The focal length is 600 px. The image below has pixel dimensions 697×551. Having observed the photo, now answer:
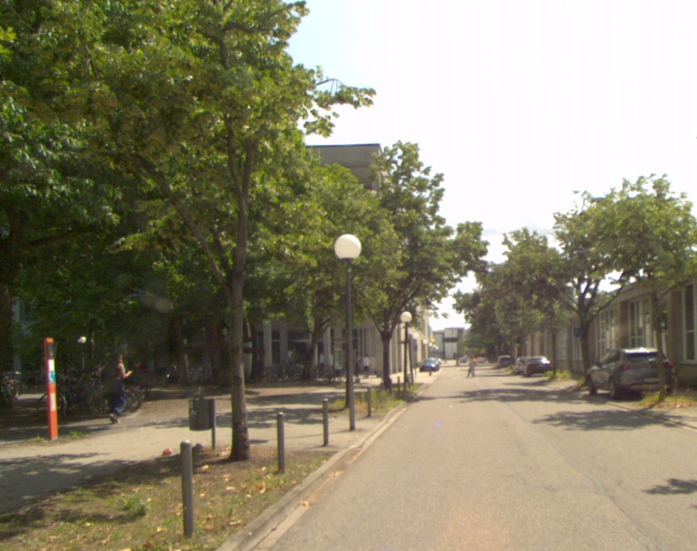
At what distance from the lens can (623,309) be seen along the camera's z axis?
2961 cm

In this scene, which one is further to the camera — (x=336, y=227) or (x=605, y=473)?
(x=336, y=227)

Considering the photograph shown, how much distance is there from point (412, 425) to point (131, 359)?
154 ft

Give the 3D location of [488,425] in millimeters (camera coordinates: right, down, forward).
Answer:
(3405, 3517, 13662)

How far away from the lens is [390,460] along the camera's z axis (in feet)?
31.4

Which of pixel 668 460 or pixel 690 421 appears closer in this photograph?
pixel 668 460

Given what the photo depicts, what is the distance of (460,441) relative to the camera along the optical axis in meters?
11.2

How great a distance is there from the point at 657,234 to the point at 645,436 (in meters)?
5.62

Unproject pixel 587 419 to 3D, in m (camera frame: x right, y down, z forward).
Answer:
(6.10, 3.56, 14.12)

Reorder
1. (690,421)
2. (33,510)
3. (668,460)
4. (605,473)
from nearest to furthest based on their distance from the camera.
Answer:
(33,510) → (605,473) → (668,460) → (690,421)

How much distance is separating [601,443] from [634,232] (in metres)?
6.14

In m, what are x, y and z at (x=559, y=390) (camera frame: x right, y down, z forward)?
(9.76, 5.12, 25.85)

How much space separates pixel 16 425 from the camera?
1596cm

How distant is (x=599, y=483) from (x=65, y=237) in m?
16.7

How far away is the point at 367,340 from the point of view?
6112 centimetres

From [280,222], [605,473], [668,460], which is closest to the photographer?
[605,473]

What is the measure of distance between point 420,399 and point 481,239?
827 centimetres

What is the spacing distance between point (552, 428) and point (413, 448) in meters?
3.71

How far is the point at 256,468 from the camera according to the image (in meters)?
8.75

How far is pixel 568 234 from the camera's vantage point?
79.0ft

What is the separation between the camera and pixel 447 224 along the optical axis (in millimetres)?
28175

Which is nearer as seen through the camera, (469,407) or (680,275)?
(680,275)

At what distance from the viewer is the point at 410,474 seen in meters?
8.32
